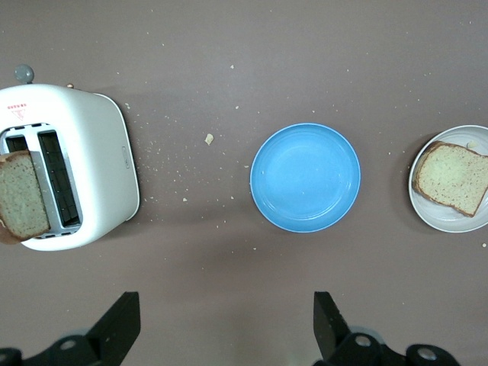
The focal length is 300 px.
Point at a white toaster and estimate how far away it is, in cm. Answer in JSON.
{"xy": [72, 129], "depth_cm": 37.7}
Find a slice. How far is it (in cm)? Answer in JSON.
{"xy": [24, 220], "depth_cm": 35.8}
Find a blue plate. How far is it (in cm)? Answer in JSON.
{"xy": [306, 171], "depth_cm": 54.6}
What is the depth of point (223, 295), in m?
0.593
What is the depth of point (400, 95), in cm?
53.0
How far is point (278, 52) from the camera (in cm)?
51.4
